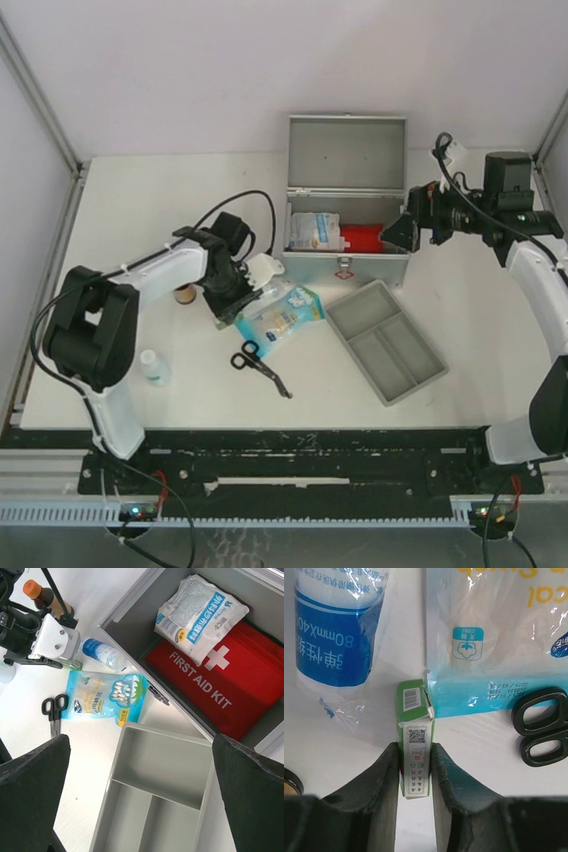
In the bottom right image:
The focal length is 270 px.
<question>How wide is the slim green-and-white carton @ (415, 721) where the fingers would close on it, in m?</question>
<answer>0.016m</answer>
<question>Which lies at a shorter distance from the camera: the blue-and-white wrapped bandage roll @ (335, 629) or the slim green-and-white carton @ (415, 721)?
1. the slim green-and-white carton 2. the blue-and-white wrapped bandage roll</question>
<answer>2. the blue-and-white wrapped bandage roll</answer>
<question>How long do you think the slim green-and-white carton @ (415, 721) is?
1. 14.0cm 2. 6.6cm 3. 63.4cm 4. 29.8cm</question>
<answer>2. 6.6cm</answer>
